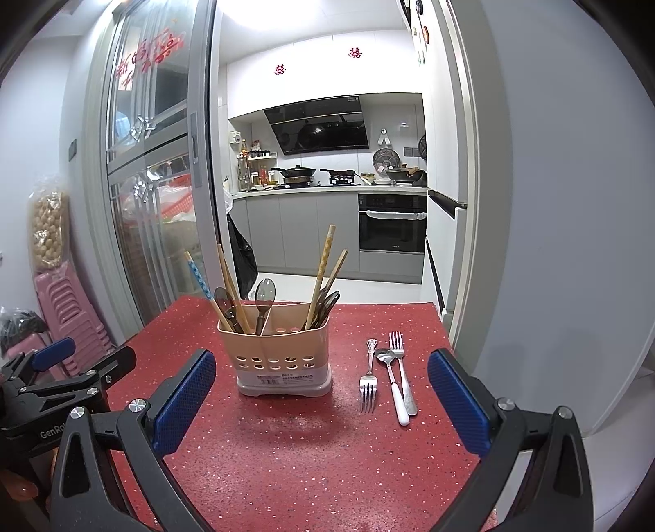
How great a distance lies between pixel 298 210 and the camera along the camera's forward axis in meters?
2.074

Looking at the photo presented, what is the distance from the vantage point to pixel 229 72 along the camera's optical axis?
180.3 centimetres

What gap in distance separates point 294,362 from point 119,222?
3.572 feet

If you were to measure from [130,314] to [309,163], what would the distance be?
2.092m

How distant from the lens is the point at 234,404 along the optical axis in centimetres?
35.6

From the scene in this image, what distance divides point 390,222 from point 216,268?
1.501 metres

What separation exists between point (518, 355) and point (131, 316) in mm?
1551

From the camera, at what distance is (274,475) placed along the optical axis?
0.790ft

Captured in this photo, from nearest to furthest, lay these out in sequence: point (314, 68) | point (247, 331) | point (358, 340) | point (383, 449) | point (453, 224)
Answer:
point (383, 449), point (247, 331), point (358, 340), point (453, 224), point (314, 68)

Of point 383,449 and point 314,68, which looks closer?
point 383,449

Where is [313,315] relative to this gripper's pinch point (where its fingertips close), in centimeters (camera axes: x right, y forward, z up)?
(-1.1, 22.8, -1.5)

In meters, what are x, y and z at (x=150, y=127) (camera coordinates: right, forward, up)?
(-0.578, 0.594, 0.518)

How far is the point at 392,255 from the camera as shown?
1.963 meters

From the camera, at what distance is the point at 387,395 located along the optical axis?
1.177 ft

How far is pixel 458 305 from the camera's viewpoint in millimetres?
478

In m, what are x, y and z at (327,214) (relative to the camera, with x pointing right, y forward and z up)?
(0.058, 2.007, 0.531)

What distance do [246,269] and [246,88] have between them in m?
1.996

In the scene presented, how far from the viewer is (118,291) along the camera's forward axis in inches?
37.25

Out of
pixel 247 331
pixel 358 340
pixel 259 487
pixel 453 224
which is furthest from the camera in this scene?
pixel 453 224

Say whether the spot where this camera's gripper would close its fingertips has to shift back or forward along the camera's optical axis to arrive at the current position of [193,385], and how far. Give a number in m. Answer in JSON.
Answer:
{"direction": "back", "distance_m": 0.039}

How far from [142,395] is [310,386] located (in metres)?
0.324

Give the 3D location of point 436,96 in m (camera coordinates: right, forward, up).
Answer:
(0.396, 0.624, 0.627)

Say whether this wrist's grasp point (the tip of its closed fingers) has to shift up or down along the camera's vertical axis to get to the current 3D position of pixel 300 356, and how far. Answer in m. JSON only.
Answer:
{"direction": "down", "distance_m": 0.070}

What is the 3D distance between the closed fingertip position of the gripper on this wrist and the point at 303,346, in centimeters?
20.8

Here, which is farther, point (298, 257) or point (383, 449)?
point (298, 257)

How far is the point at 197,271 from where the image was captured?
1.112 feet

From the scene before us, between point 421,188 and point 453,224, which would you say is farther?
point 421,188
